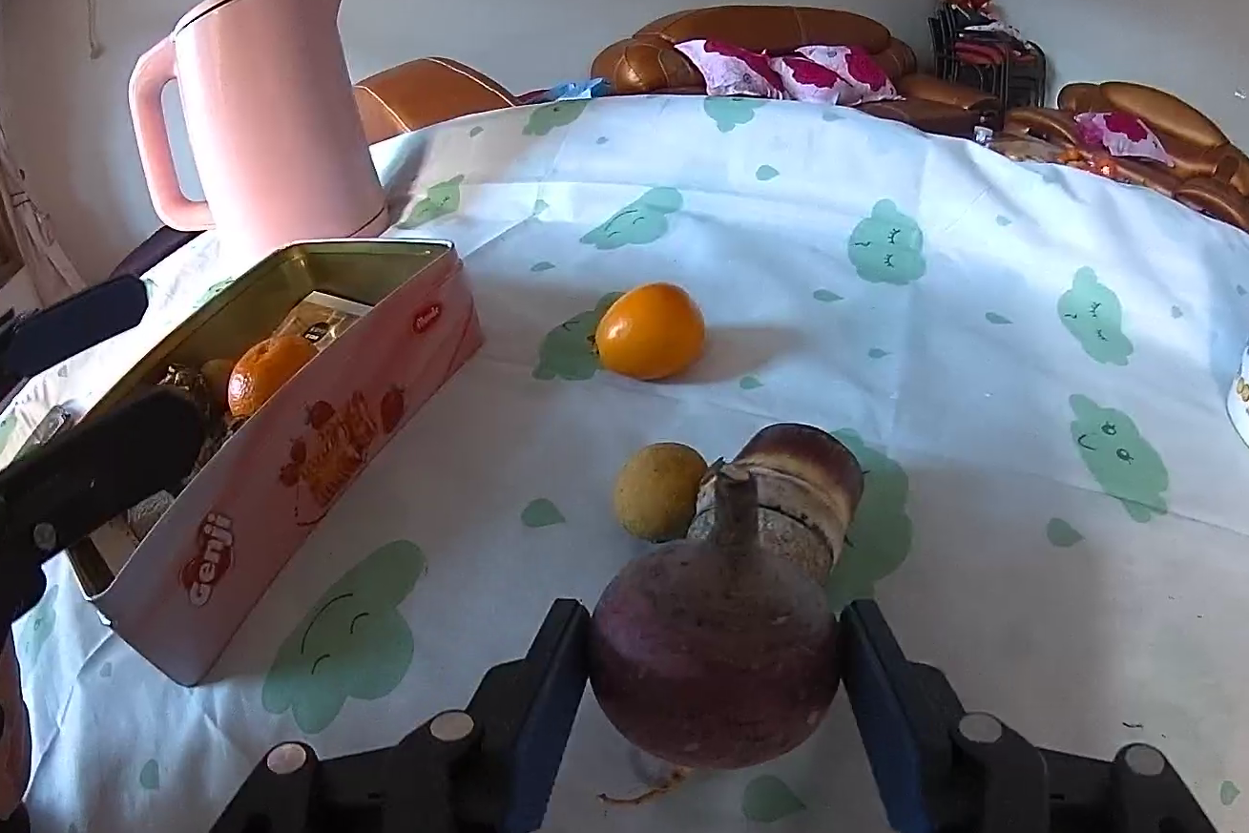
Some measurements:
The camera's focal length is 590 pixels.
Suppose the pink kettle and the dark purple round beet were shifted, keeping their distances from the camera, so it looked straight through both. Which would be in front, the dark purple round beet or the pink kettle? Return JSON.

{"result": "the dark purple round beet"}

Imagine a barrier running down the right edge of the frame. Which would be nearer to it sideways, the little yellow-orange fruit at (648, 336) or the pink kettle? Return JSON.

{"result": "the little yellow-orange fruit"}

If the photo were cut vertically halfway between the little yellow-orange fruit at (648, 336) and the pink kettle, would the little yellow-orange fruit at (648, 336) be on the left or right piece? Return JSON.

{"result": "right"}

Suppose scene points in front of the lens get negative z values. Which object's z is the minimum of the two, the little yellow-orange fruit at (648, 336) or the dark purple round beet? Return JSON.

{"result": "the little yellow-orange fruit"}

